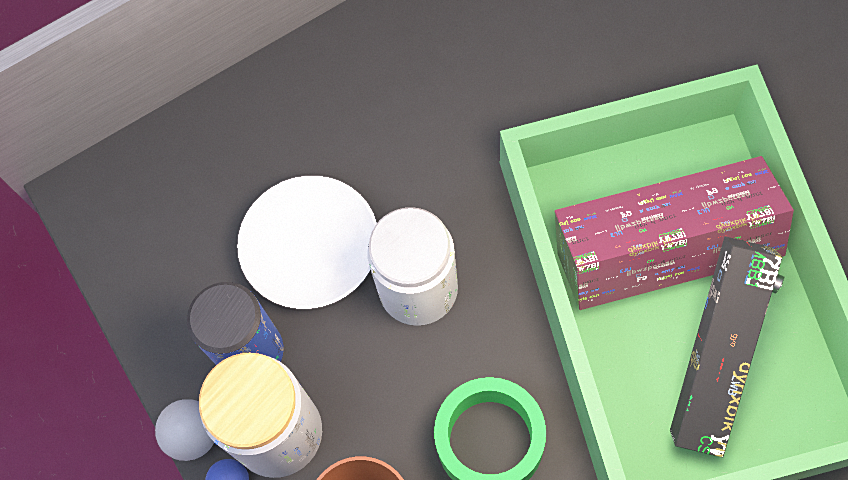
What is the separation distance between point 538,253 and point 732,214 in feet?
0.59

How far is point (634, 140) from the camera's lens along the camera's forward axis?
1151 millimetres

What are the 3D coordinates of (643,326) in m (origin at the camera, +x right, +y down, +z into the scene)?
(0.212, 0.083, 1.082)

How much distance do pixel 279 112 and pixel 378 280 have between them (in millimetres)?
278

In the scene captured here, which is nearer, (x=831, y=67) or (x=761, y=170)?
(x=761, y=170)

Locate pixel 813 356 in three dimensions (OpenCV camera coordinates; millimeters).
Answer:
(369, 110, 1061)

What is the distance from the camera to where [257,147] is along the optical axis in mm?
1177

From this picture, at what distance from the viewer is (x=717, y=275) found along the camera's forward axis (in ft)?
3.25

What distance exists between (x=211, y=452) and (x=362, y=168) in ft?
1.06

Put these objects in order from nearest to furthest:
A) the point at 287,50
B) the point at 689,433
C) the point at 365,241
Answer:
1. the point at 689,433
2. the point at 365,241
3. the point at 287,50

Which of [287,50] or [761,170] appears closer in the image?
[761,170]

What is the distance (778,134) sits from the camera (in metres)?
1.06

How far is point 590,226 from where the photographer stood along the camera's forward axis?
3.407ft

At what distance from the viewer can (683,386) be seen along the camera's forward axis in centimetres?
102.5

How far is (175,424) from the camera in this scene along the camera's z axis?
1.02 m

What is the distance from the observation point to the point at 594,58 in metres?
1.19

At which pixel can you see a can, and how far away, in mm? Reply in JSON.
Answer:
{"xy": [232, 323], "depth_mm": 982}

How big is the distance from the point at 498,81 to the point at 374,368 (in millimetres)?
334
